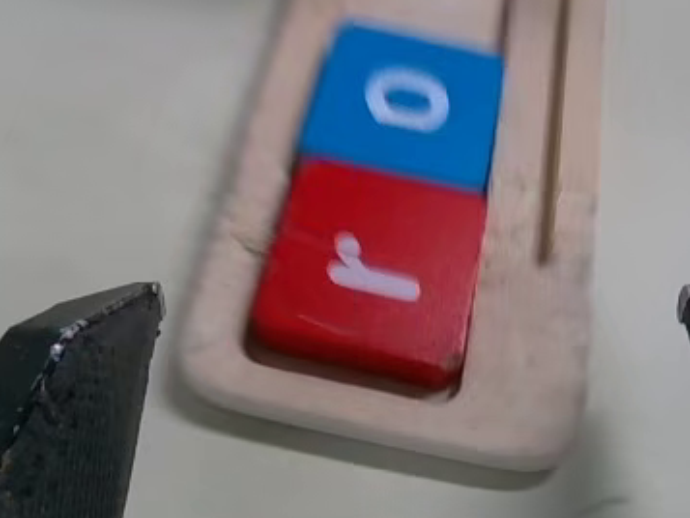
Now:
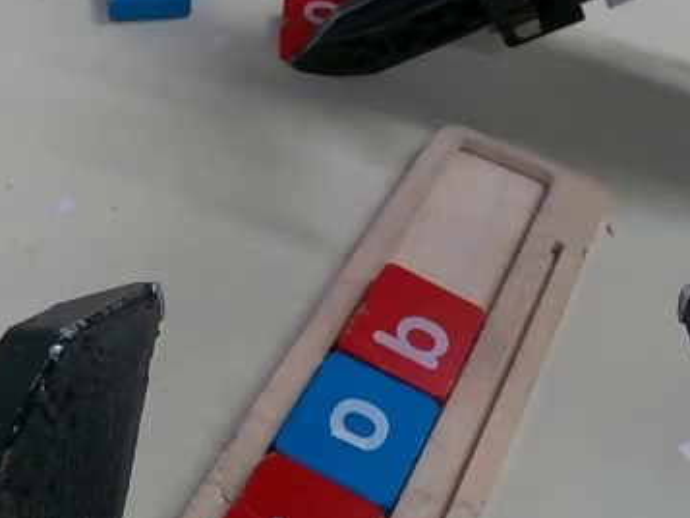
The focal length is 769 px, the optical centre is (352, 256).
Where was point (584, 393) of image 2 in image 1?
[661, 34]
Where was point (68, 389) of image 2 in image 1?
on the gripper
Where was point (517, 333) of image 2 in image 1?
out of view
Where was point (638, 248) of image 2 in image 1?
out of view
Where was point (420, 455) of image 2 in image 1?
[496, 134]
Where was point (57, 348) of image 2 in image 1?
on the gripper
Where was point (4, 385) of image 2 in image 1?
on the gripper
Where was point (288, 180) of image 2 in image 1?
out of view
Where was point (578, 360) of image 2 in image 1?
[640, 0]
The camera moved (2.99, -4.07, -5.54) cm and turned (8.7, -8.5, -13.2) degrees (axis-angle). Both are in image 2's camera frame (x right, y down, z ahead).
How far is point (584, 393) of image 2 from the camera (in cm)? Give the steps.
Same point in image 1: (661, 34)
Lens distortion: small
With the camera's turn undone = (661, 34) rotated by (-8.7, 8.5, 13.2) degrees = (825, 236)
Shift in x = 825 − 584 = 241 px
Pixels from centre = 825 − 352 = 473 px
Depth = (focal length × move right − pixels from centre × move ahead) ÷ shift = (769 × 2.99 − 473 × (-5.54)) ÷ 241 = (2299.31 − (-2620.42)) ÷ 241 = 4919.73 ÷ 241 = 20.4 cm
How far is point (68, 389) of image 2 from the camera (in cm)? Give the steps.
Same point in image 1: it moves with the camera, so can't triangulate
Depth by eye ≈ 7.5 cm
